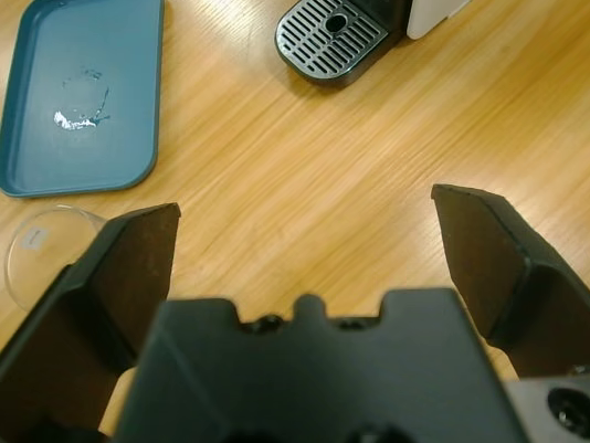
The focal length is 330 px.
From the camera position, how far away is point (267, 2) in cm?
33.3

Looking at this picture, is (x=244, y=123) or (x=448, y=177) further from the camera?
(x=244, y=123)

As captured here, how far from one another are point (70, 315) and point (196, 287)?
0.718ft

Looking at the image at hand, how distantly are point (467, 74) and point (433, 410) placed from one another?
31.6cm

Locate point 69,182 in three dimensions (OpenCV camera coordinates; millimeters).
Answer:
(-218, -37, 326)

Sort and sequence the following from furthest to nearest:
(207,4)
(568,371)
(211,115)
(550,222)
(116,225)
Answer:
(207,4)
(211,115)
(550,222)
(116,225)
(568,371)

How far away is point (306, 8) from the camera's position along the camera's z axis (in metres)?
0.292

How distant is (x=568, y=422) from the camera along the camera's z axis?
0.149ft

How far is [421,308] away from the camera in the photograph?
0.053 metres

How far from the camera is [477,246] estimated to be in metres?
0.090

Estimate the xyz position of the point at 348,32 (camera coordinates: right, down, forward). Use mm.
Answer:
(46, -162, 283)

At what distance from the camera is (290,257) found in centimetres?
27.7

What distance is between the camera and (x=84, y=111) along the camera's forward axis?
1.116ft

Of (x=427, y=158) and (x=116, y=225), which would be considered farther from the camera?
(x=427, y=158)

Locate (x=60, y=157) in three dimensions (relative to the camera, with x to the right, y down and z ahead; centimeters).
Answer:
(-23.2, -6.3, 33.4)

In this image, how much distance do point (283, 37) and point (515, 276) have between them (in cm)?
28.6

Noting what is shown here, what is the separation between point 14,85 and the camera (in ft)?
1.165

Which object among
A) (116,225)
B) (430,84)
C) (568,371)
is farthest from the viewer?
(430,84)

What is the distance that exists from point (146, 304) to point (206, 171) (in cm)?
22.6

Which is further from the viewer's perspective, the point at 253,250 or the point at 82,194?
the point at 82,194

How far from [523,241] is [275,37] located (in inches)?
12.48

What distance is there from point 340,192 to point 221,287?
0.130 meters

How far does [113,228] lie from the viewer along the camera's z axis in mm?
90
